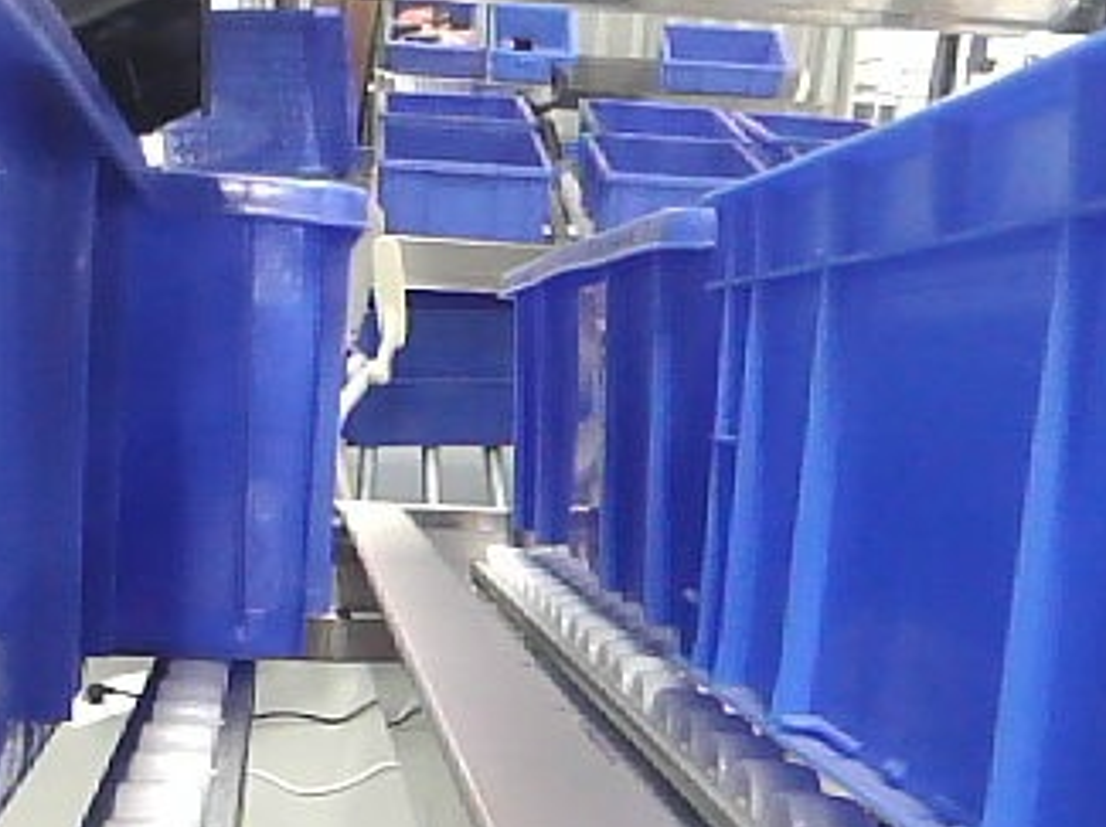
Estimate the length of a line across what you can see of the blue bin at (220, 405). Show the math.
Physical size ≈ 16.9 cm
Edge pixels: (205, 655), (235, 180)
Size in the image = √((235 − 205)² + (655 − 180)²) = 476 px
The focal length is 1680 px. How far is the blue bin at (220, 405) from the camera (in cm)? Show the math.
Distance = focal length × physical size ÷ size in the image = 1680 × 16.9 ÷ 476 = 59.6 cm
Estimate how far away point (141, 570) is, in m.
0.62
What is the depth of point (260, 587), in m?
0.63
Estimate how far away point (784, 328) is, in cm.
48.1
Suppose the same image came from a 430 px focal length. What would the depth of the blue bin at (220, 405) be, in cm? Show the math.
Distance = focal length × physical size ÷ size in the image = 430 × 16.9 ÷ 476 = 15.3 cm
